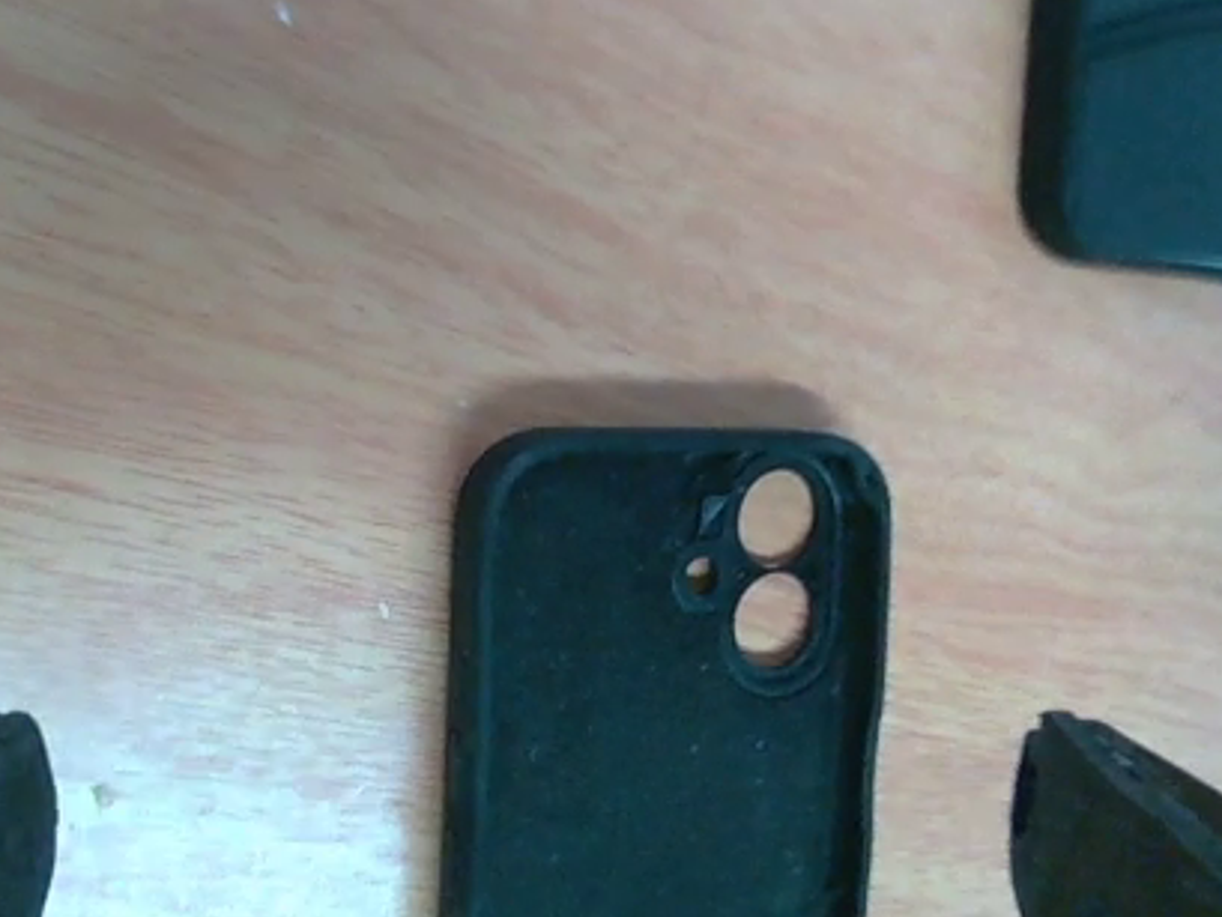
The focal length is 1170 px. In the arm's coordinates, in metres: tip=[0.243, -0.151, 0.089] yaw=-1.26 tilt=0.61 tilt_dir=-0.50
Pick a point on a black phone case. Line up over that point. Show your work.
Black phone case: pixel (655, 870)
Where the gripper would land: (283, 582)
Offset right in the image ≈ 0.061 m
Offset up in the image ≈ -0.053 m
Image right, in the arm's axes = (cos(yaw), sin(yaw)) = (cos(-1.26), sin(-1.26)) = (0.306, -0.952)
Image up, in the arm's axes = (-sin(yaw), cos(yaw)) = (0.952, 0.306)
Move = offset right · image right + offset up · image up = 0.061 · (0.306, -0.952) + (-0.053) · (0.952, 0.306) = (-0.032, -0.074) m
Target = tip + move = (0.243, -0.151) + (-0.032, -0.074) = (0.211, -0.225) m
Distance to move = √((-0.032)² + (-0.074)²) = 0.081 m
Lined up before moving (within 0.02 m)? 0.081 ≥ 0.02, so no
